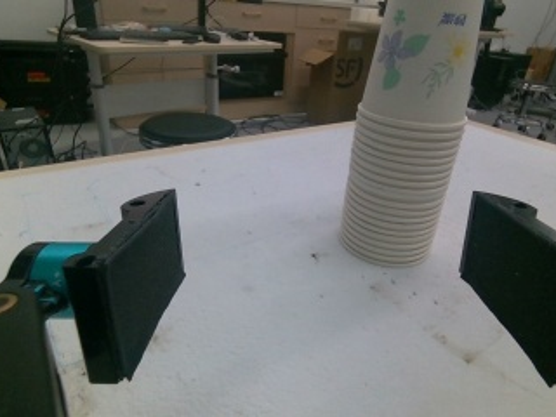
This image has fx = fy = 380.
**Question:** At what distance from the camera does the surface at 145,398 appear?
A. 0.2 m B. 0.7 m C. 0.3 m
**Answer:** A

**Question:** Estimate the distance from the camera to the surface at 372,46.
A. 2.6 m B. 4.9 m
**Answer:** A

**Question:** Between the surface at 145,398 and the surface at 357,96, how far is it?
A. 9.7 m B. 2.8 m C. 5.2 m
**Answer:** B

**Question:** What depth would a depth sensor at the camera report for the surface at 353,77?
A. 4.0 m B. 9.0 m C. 2.6 m D. 6.0 m
**Answer:** C

**Question:** The surface at 367,198 closer than the surface at 231,99?
A. Yes B. No
**Answer:** A

**Question:** From the camera's point of view, is the surface at 357,96 or the surface at 555,193 farther away?
A. the surface at 357,96 B. the surface at 555,193
**Answer:** A

**Question:** Give an estimate of the distance between the surface at 231,99 and the surface at 555,193.
A. 4.9 m B. 2.6 m
**Answer:** B

